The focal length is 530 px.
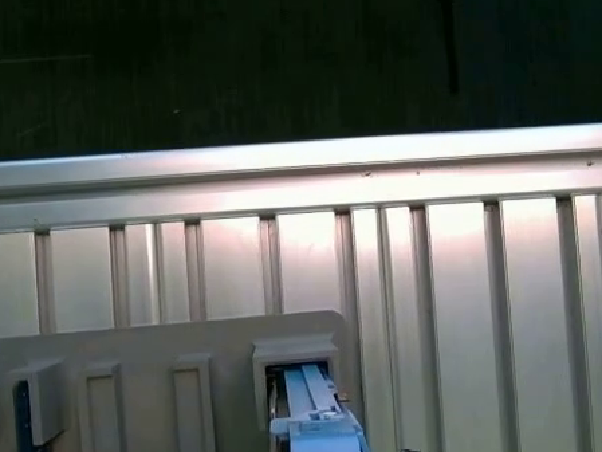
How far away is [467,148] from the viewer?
0.941 ft

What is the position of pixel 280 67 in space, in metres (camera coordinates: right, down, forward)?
(-0.042, -0.323, 1.113)

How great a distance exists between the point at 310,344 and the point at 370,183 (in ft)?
0.302

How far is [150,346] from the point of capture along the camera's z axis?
262mm

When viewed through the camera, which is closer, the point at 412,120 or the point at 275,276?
the point at 275,276

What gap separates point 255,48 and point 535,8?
0.605 metres

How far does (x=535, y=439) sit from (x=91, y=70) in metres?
1.077

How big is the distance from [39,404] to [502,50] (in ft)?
3.796

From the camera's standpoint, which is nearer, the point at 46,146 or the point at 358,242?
the point at 358,242

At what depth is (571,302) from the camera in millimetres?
283

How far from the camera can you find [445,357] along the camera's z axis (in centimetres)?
27.7

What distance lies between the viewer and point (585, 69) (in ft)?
3.821

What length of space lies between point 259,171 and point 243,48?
901 mm

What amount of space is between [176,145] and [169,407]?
0.889 metres

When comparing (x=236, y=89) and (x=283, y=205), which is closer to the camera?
(x=283, y=205)

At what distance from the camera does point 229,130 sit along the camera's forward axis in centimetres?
109.4

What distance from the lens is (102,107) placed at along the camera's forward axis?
108.8 centimetres

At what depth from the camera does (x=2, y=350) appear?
0.259m

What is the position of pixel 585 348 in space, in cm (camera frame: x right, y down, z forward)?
(15.1, 6.5, 28.0)

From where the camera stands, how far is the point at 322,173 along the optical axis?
0.284 m

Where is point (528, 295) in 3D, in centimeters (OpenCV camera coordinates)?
(12.1, 3.7, 28.2)
